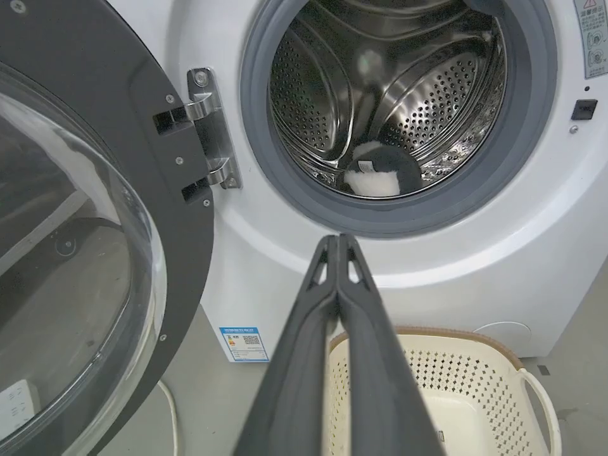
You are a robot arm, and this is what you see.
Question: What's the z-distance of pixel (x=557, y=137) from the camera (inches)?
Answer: 12.6 inches.

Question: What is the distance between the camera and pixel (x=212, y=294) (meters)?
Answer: 0.512 meters.

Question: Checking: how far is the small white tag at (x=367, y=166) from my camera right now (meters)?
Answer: 0.537 meters.

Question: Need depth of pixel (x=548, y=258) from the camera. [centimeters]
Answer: 39.2 centimeters.

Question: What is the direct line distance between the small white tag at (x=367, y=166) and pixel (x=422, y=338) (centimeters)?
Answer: 30.2 centimeters.

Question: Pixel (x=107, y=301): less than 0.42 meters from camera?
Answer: Yep.

